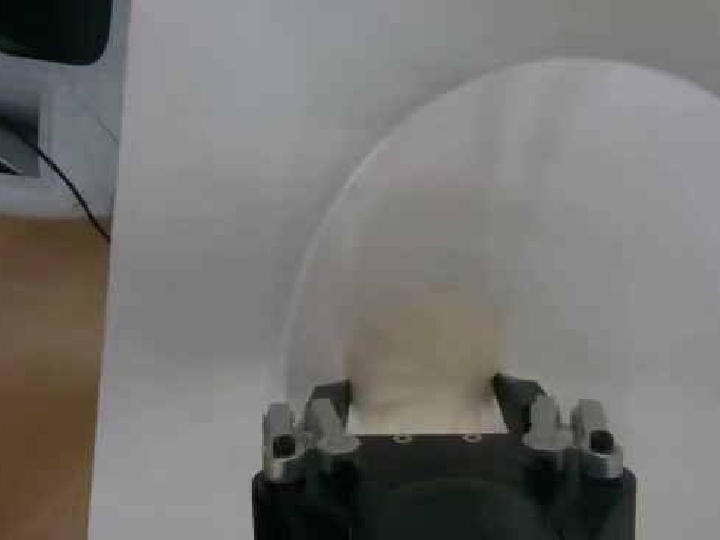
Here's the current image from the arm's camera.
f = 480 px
dist the surface at (15, 59) to the plate seen at (635, 220) (centimetres):
83
the plate seen at (635, 220) depth estimate (centimetres):
25
closer to viewer the surface at (494, 169) vs the surface at (15, 59):
surface at (494, 169)
farther target (the surface at (235, 389), the surface at (362, 465)):
surface at (235, 389)
3D distance between the surface at (362, 465) and the surface at (494, 169) (centimetres):
16
distance camera to the surface at (418, 55) (centimetres):
25
the surface at (474, 204) depth (from camera) (centimetres):
24
lens-to-surface at (301, 320) distance (centimetres):
23
